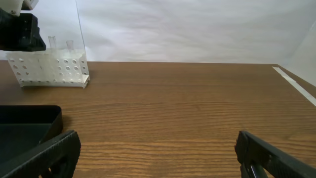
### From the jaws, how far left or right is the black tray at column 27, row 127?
26.9 cm to the left.

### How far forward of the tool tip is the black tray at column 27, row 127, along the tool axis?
13.9 cm.

